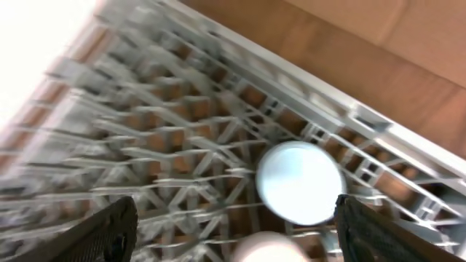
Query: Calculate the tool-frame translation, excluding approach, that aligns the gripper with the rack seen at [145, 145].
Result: 122 mm left; 89 mm down
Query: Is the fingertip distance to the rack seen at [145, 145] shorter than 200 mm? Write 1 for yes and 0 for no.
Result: 0
